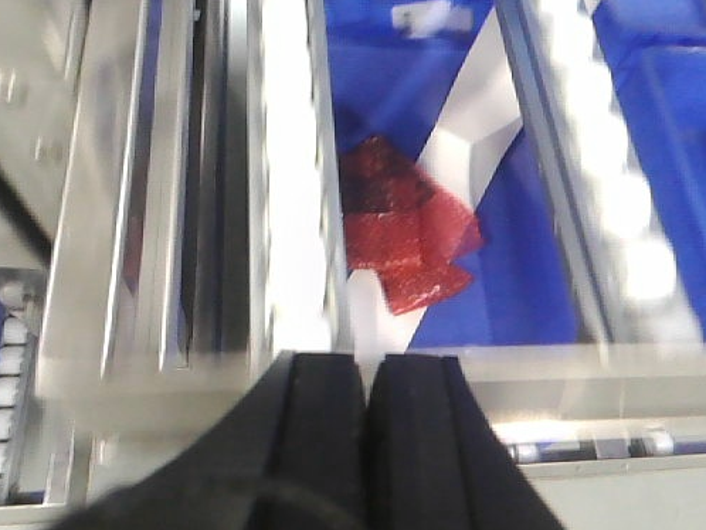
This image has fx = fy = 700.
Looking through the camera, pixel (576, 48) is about 35.3 cm away.
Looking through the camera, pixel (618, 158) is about 31.5 cm away.
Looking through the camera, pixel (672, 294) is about 28.3 cm away.
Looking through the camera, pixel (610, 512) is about 100.2 cm away.
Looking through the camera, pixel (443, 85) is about 88.3 cm away.
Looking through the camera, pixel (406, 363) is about 11.6 cm away.
